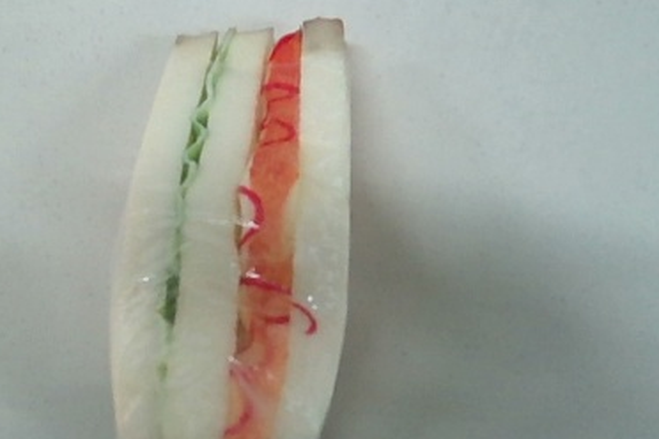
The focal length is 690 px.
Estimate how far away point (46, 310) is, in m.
0.230
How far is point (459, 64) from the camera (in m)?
0.198
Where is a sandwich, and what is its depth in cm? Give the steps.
Position in the image: (232, 280)
Opposite edges: (112, 299), (344, 304)
Apparent span = √((344 - 112)² + (304 - 299)²) = 232 px
Real span ≈ 4.5 cm
Distance from the camera = focal length × real span / apparent span = 690 × 4.5 / 232 = 13.4 cm
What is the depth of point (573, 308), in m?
0.213
